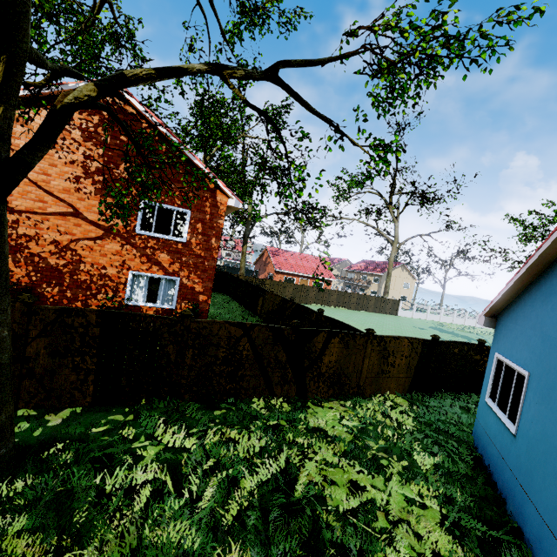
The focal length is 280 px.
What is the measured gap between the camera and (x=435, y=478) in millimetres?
6188

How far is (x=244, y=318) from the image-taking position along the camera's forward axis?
19.2 metres

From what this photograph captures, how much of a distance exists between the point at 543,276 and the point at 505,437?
3798 millimetres

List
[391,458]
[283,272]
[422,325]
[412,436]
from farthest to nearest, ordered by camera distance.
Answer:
1. [283,272]
2. [422,325]
3. [412,436]
4. [391,458]

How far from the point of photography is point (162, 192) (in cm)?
1176

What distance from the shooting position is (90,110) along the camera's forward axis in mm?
10523

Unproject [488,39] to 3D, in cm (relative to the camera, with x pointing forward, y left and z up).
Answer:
(534, -403, 458)

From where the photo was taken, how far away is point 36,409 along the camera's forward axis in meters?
6.35

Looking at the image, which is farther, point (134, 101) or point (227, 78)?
point (134, 101)

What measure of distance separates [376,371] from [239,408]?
527 cm

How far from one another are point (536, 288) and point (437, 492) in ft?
16.4

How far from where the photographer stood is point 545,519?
4660 mm

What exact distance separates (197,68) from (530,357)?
8817 millimetres

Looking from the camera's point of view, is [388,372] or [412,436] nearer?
[412,436]

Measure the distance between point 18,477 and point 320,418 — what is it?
252 inches

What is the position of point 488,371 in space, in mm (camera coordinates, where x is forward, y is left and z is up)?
(8117, -6126, -2702)

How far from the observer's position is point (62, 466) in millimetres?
5148

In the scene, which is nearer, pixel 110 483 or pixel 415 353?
pixel 110 483

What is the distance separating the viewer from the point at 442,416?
937 centimetres

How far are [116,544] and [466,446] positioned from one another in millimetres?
8504

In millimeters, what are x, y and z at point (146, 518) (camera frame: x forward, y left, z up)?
(4020, 1903, -3461)

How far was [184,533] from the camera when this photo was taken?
3994 mm

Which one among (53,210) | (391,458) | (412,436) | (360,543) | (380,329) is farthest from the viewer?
(380,329)
